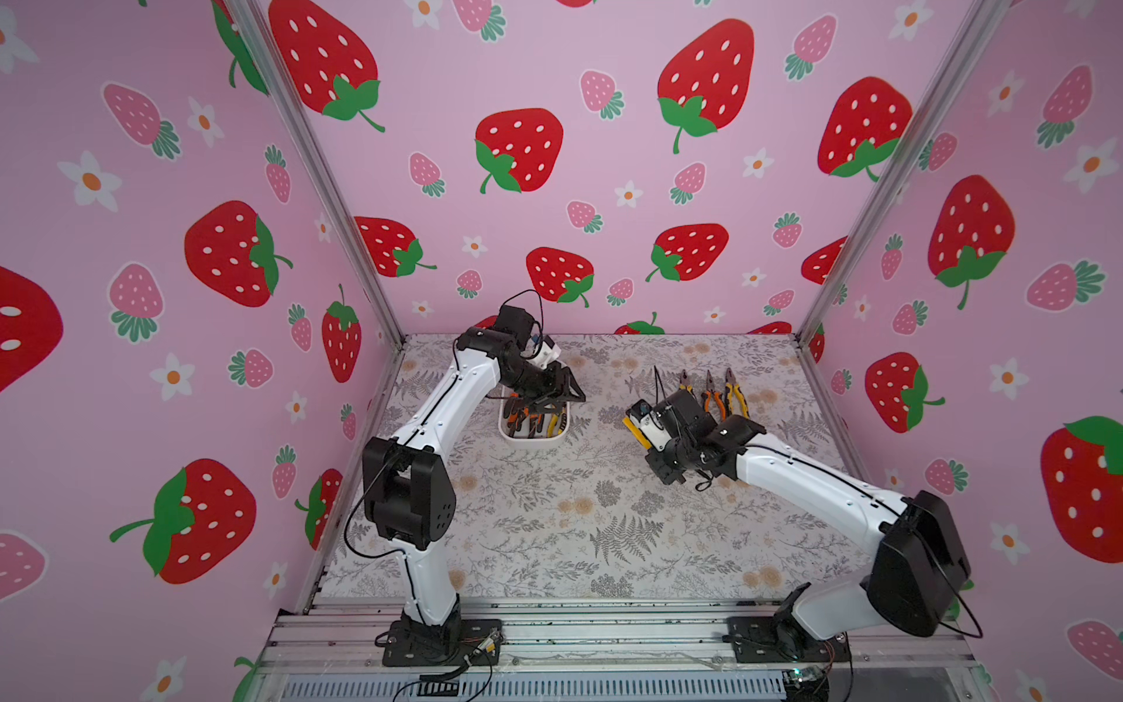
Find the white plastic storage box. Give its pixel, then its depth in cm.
(513, 442), 97.2 cm
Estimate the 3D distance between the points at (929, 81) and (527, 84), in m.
0.738
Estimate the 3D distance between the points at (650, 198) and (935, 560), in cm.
81.6
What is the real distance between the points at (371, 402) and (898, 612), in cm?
113.5
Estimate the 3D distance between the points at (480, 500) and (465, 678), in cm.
31.9
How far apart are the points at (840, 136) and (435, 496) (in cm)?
100.0
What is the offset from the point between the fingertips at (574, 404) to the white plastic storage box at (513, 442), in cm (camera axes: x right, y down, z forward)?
-14.0, 9.5, 13.0
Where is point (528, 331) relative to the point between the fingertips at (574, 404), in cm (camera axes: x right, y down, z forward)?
-8.0, -13.3, -9.6
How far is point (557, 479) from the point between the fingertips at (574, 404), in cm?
21.3
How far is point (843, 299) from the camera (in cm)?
109.5
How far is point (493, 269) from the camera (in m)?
1.104
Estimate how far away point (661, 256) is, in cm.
107.9
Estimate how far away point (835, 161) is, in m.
0.888
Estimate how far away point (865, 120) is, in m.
0.839
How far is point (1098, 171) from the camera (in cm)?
55.1
